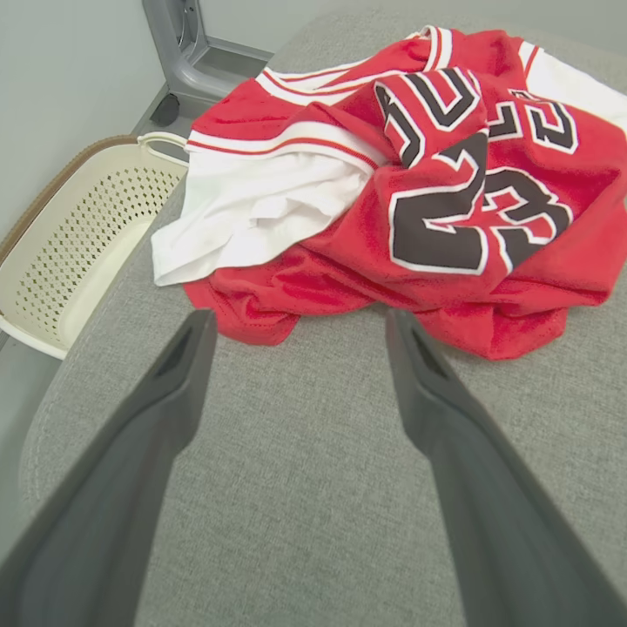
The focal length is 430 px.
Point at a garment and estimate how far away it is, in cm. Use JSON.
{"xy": [394, 175], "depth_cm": 18.0}
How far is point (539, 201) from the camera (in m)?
0.20
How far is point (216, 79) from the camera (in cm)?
74.4
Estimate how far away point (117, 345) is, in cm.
24.1
